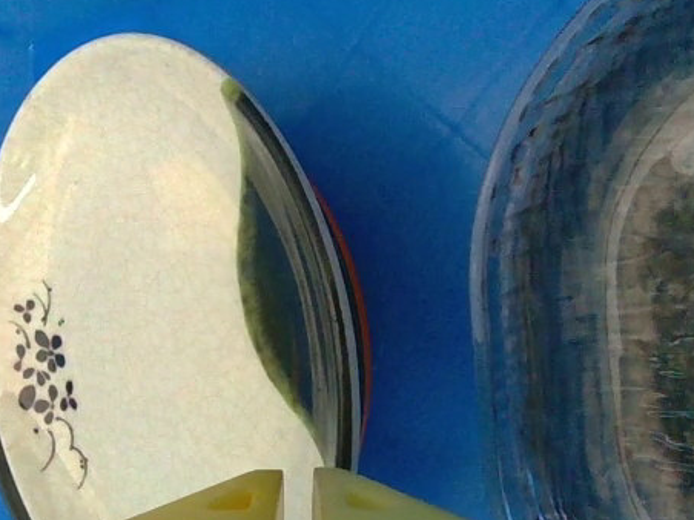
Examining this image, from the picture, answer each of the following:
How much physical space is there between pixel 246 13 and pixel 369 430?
0.407 feet

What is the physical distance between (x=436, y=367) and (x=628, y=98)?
75mm

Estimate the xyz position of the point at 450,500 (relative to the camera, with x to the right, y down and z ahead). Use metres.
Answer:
(0.026, 0.061, 0.153)

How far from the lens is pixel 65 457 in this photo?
171 mm

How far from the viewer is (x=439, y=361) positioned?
15.3cm

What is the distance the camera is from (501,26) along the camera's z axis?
0.143m

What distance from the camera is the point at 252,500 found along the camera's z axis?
0.077 metres

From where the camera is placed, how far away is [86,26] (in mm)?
206

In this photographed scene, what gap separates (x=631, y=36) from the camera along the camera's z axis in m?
0.107

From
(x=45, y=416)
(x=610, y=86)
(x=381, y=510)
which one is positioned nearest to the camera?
(x=381, y=510)

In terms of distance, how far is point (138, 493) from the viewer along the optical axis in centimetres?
15.8

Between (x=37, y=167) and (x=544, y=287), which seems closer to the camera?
(x=544, y=287)

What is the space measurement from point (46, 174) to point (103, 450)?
80 mm

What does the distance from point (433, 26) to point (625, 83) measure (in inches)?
2.24

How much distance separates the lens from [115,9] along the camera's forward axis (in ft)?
0.649

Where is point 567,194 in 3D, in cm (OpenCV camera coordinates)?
(4.0, -1.2, 11.4)

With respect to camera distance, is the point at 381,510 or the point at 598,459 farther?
the point at 598,459

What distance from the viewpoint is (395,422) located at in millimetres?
160

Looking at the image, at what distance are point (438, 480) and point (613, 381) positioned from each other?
0.057 m

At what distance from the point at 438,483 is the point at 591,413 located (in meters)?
0.052

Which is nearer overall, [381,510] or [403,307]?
[381,510]

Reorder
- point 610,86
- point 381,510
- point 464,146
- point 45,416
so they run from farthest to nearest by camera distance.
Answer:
point 45,416, point 464,146, point 610,86, point 381,510

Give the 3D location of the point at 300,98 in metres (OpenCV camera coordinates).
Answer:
(-0.013, -0.045, 0.169)
